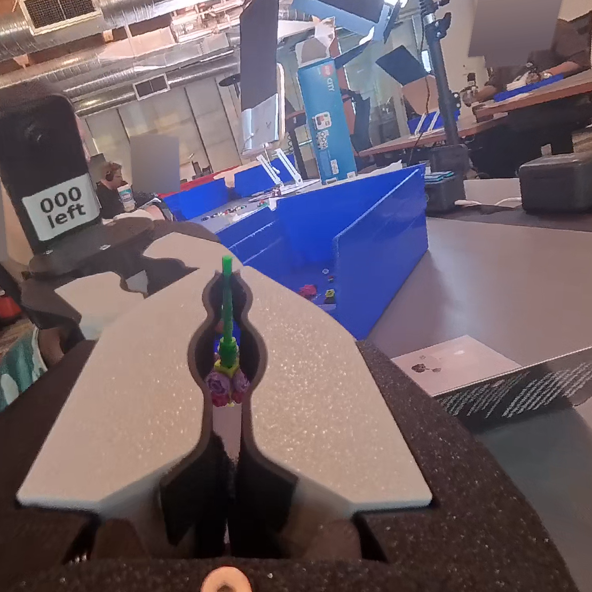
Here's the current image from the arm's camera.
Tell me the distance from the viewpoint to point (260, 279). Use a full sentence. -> The depth of point (260, 279) is 0.118 m.
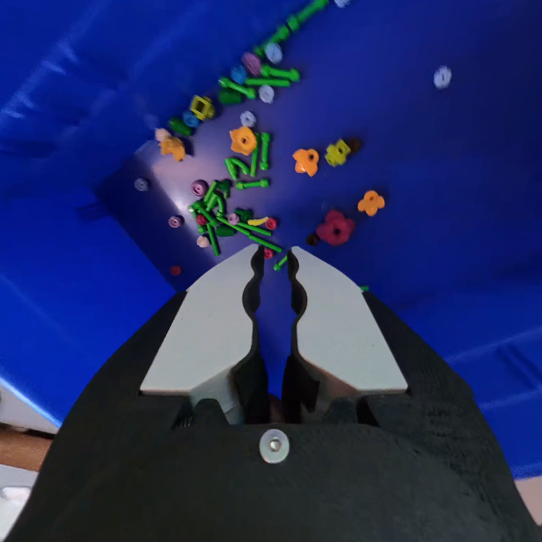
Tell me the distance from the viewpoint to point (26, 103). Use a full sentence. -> The depth of point (26, 103) is 0.090 m.
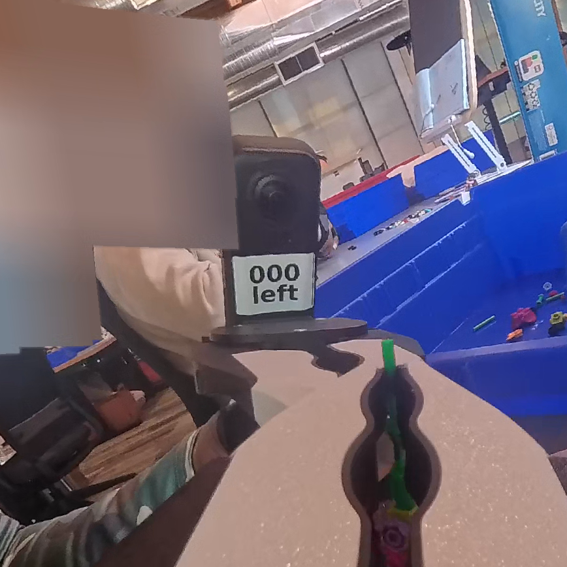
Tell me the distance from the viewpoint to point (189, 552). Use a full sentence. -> The depth of point (189, 552) is 0.074 m.
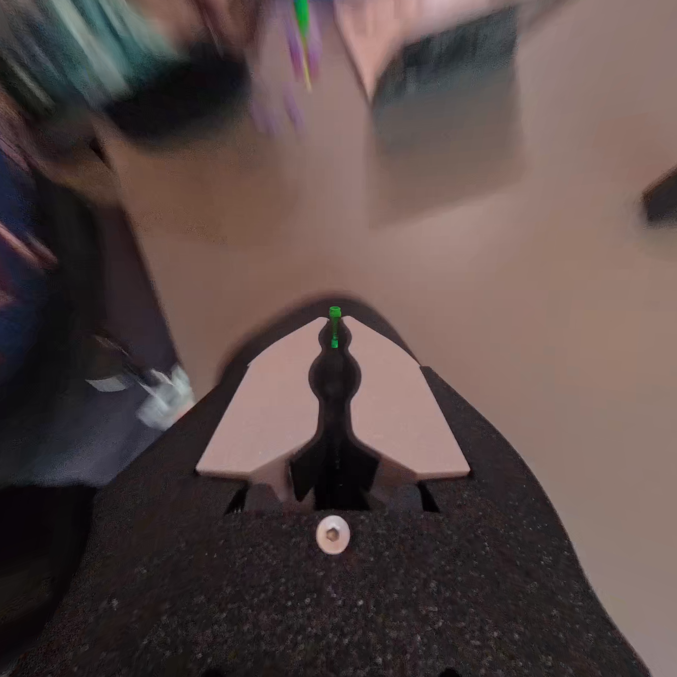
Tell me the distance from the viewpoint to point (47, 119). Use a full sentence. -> The depth of point (47, 119) is 0.252 m.
